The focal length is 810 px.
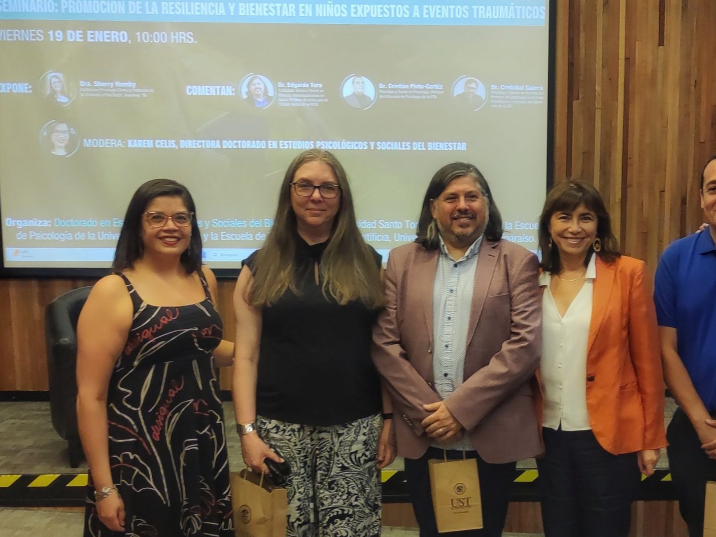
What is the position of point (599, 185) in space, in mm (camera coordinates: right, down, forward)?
(1328, -458, 4361)

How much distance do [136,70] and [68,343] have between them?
1.69 metres

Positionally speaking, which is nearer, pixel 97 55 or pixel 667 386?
pixel 667 386

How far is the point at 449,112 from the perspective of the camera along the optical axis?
436 cm

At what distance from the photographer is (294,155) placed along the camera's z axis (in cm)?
442

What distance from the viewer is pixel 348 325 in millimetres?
2104

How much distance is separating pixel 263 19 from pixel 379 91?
0.70 m

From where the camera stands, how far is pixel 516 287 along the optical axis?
2074 millimetres

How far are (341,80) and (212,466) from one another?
106 inches

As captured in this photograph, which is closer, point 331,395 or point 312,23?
point 331,395

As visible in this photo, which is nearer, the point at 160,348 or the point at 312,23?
the point at 160,348

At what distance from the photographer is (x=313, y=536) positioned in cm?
218

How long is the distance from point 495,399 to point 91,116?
10.5ft

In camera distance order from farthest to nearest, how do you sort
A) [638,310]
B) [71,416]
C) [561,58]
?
[561,58] > [71,416] > [638,310]

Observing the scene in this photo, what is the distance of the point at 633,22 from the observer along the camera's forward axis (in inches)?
168

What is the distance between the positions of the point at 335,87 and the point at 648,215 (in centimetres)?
183

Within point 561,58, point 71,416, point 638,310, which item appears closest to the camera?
point 638,310

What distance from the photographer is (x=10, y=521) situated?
295 cm

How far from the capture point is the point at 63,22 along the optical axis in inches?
175

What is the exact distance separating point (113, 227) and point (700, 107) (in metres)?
3.22

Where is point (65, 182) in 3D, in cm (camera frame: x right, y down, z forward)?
(-152, -44, 452)

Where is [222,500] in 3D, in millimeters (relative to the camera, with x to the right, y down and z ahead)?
(-357, 620, 2188)

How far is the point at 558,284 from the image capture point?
2.13m
